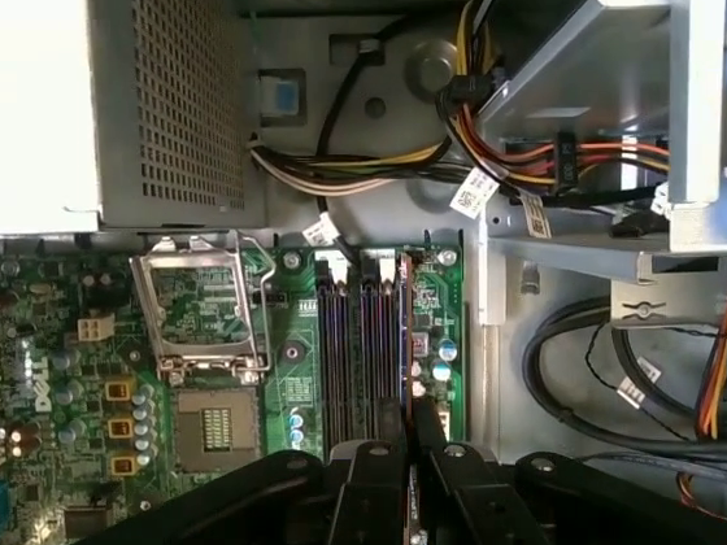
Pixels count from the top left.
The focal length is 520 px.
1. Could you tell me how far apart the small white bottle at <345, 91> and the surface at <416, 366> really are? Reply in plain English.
I can't answer that: there isn't a small white bottle in the photo.
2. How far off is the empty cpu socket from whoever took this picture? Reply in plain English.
24.2 cm.
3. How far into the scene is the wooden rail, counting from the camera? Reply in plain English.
I don't see the wooden rail anywhere in the frame.
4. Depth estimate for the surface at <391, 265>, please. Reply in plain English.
Close to 22.4 cm.
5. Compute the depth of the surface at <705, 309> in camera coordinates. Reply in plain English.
The surface at <705, 309> sits about 19.6 cm away.
